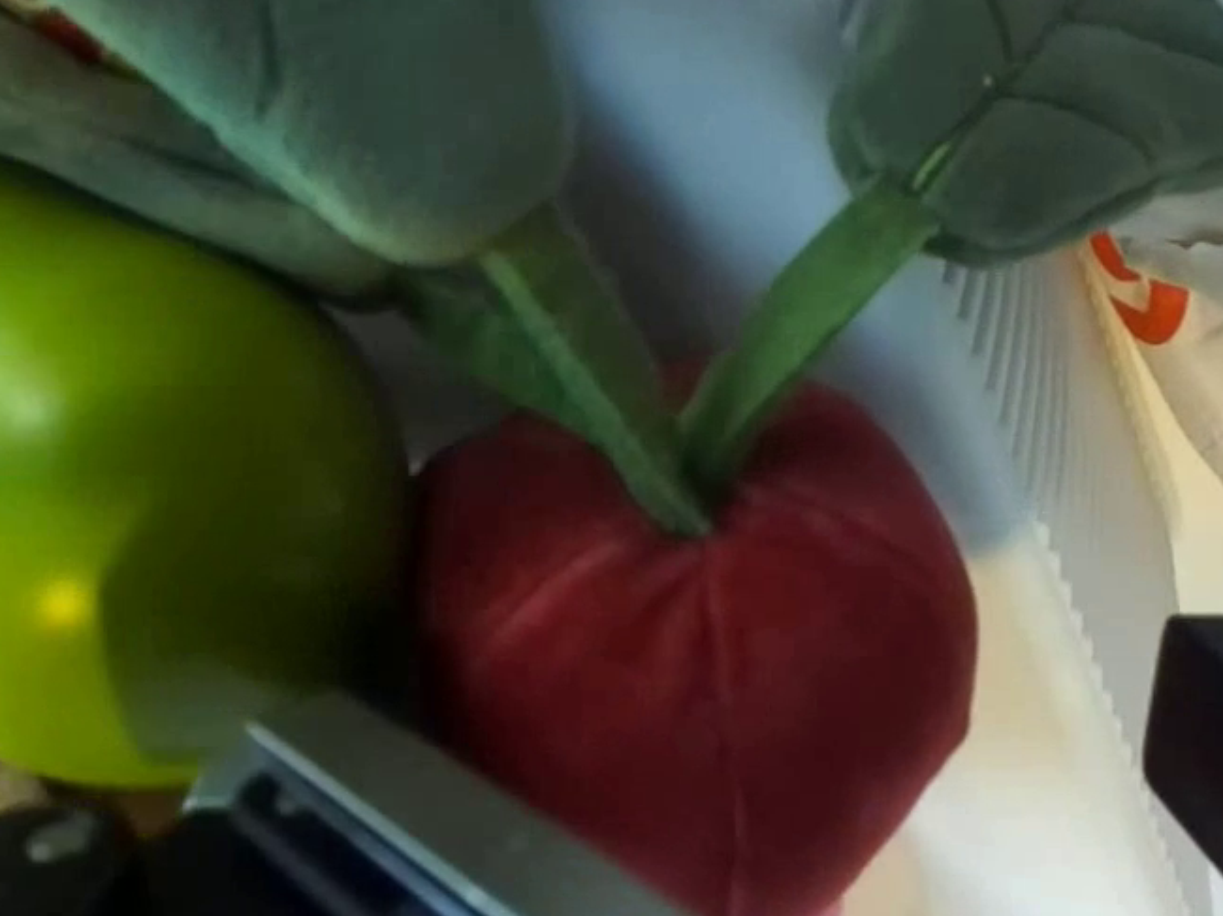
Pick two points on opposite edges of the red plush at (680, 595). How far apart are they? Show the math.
Physical size: about 6.4 cm
Edges: (459, 446), (940, 770)
Size in pixels = sqrt((940 - 459)^2 + (770 - 446)^2) = 580 px
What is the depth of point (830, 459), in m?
0.153
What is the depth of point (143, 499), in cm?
13.3
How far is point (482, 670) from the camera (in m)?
0.142
